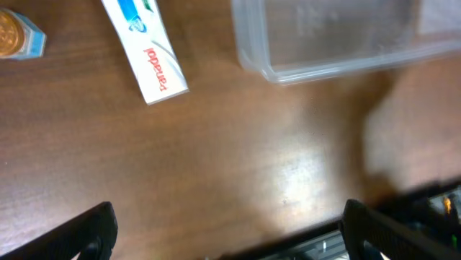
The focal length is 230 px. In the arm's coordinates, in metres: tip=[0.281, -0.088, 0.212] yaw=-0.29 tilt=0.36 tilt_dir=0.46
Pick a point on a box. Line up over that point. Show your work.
Box: pixel (148, 50)
Spot straight below the gripper: (185, 120)
Offset right in the picture ≈ -0.040 m
Offset up in the picture ≈ 0.082 m
Picture right, in the arm's axes = (cos(yaw), sin(yaw)) = (cos(-0.29), sin(-0.29)) = (0.958, -0.286)
Picture up, in the arm's axes = (-sin(yaw), cos(yaw)) = (0.286, 0.958)
Move = offset right × picture right + offset up × picture up = -0.040 × (0.958, -0.286) + 0.082 × (0.286, 0.958) = (-0.015, 0.090) m
Goal = tip + move = (0.281, -0.088) + (-0.015, 0.090) = (0.266, 0.002) m
Distance to move = √((-0.015)² + 0.090²) = 0.091 m
Lined up before the move (within 0.02 m)? 0.091 ≥ 0.02, so no
